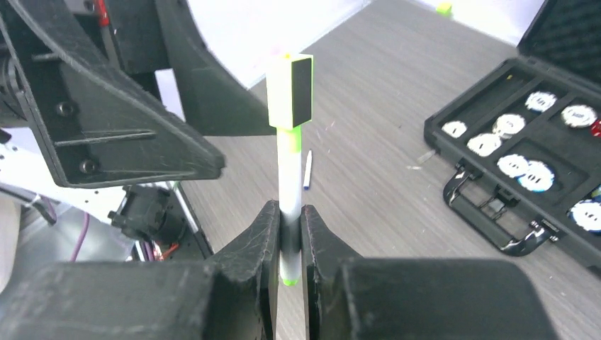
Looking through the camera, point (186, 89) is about 21.9 cm away.
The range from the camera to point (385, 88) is 63.6 cm.
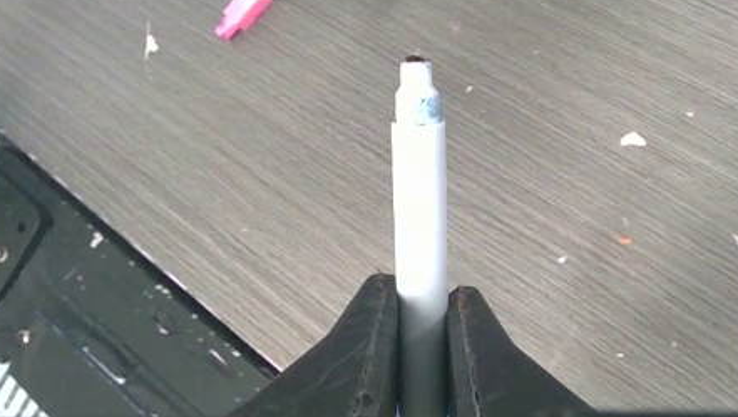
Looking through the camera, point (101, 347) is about 42.1 cm away.
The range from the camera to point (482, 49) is 35.4 cm.
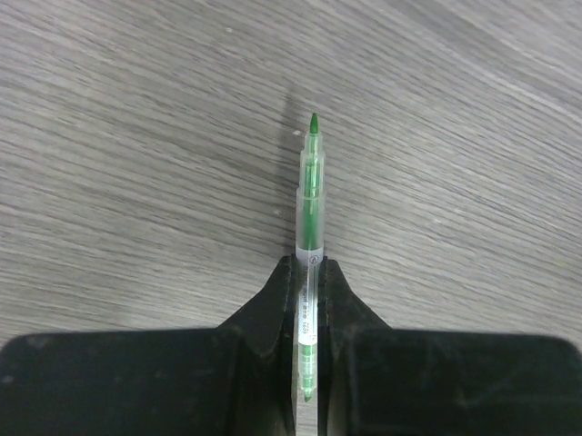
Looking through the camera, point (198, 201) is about 13.9 cm away.
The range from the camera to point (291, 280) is 11.7 cm.
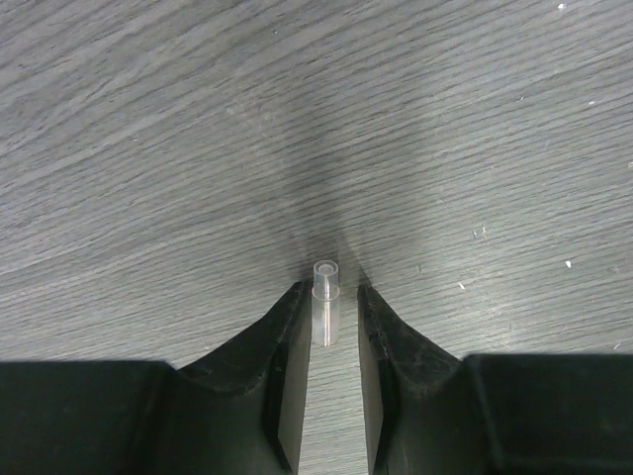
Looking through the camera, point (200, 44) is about 10.6 cm away.
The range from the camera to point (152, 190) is 13.2 cm.
